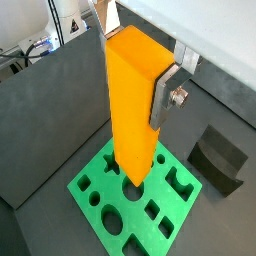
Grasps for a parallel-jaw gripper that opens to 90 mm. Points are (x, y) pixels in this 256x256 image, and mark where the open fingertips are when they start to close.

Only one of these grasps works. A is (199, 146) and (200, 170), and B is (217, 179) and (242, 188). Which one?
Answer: A

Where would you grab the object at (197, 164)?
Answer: [[227, 169], [232, 200]]

